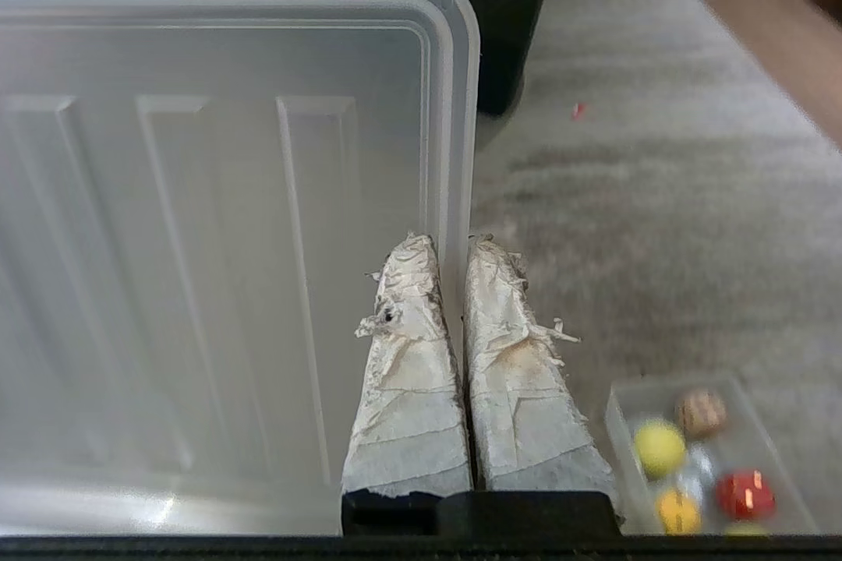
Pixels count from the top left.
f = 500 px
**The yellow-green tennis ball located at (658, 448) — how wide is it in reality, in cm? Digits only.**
6.9

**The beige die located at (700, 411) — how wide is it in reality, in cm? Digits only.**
6.3

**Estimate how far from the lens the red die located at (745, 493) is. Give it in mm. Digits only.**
621

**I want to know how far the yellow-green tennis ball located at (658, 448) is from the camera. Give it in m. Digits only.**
0.652

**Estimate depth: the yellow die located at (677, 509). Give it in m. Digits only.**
0.608

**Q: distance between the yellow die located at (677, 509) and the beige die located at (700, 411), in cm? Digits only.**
14.6

